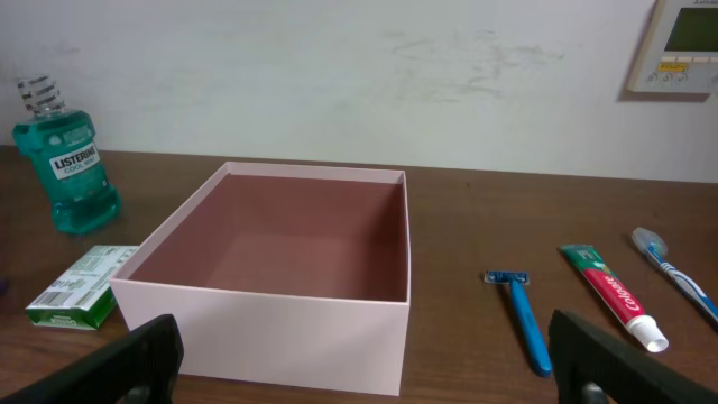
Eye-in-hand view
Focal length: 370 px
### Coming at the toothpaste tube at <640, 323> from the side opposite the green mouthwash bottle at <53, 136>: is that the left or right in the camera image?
right

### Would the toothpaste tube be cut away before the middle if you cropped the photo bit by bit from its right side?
yes

